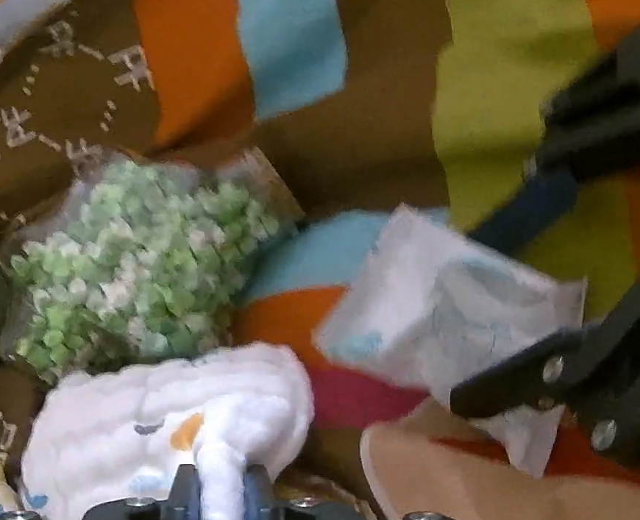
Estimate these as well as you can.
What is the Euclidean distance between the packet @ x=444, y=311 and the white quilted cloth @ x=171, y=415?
About 10.5 centimeters.
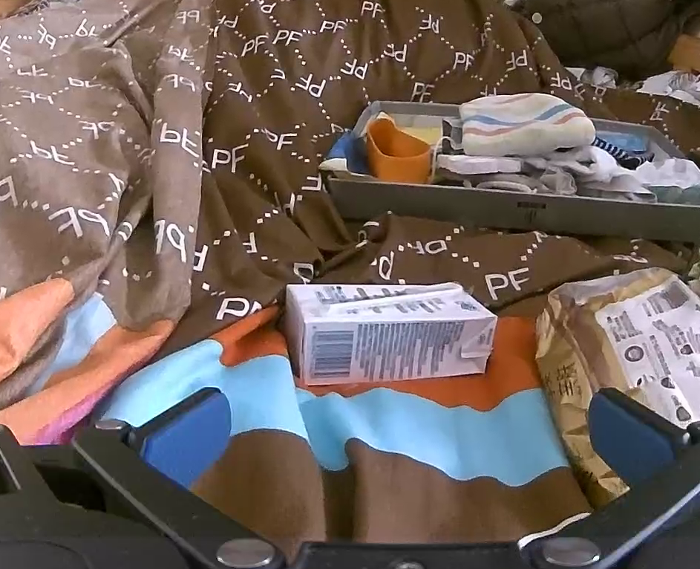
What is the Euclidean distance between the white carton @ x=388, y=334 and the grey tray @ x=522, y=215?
About 20.4 centimeters.
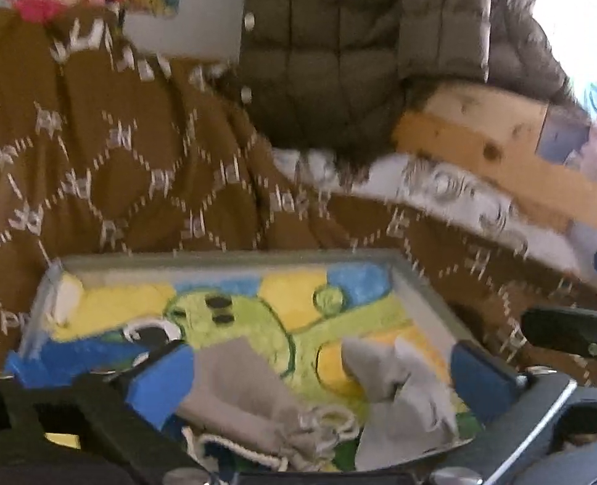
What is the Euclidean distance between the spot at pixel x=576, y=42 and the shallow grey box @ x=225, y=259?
About 243.1 centimeters.
